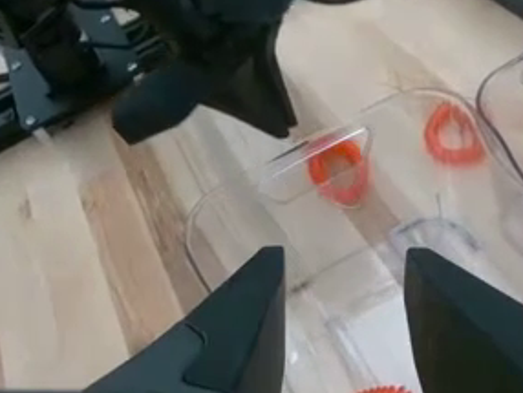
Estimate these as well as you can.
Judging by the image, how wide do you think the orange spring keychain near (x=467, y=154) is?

0.038 m

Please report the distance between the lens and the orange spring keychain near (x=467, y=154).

0.426 m

